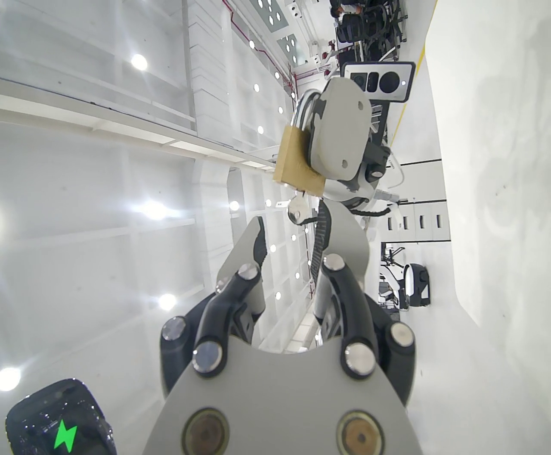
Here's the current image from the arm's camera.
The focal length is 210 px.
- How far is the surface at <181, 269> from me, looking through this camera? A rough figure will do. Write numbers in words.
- thirteen feet
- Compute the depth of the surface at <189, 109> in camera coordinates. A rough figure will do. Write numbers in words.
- thirteen feet
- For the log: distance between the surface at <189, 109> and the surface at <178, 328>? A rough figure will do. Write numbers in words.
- sixteen feet
